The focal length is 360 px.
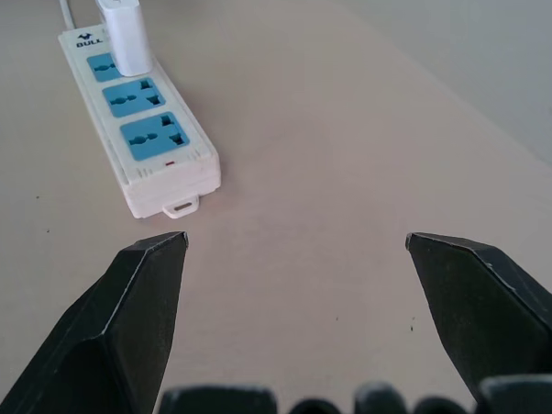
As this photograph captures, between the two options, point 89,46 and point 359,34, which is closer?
point 89,46

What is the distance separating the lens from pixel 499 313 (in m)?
0.068

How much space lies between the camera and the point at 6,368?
169 millimetres

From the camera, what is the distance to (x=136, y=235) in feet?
0.708

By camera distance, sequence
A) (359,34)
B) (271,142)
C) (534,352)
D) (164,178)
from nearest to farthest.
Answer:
(534,352) → (164,178) → (271,142) → (359,34)

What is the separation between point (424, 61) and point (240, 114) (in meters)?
0.200

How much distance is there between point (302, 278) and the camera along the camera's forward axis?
212 millimetres

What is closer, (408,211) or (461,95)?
(408,211)

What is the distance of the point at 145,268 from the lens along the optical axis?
0.241 feet

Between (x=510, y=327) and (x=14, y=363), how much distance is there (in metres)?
0.205

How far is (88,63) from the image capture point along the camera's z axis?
0.252 metres

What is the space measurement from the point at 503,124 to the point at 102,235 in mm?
328

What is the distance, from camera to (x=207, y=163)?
0.214 m

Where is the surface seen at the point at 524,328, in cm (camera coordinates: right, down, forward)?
(4.3, 2.1, 6.3)

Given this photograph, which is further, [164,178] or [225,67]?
[225,67]

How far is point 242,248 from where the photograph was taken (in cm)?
21.9

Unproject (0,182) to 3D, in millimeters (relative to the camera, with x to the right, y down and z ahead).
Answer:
(-177, -16, 227)

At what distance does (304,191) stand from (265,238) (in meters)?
0.047

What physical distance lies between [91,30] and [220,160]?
0.149 meters

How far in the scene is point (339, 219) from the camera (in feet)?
0.781

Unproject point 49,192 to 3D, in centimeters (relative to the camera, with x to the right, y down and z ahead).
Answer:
(-14.5, -0.9, 22.7)

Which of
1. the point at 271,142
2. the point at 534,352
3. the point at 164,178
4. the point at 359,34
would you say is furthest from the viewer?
the point at 359,34

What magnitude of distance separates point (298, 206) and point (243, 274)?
0.061 m
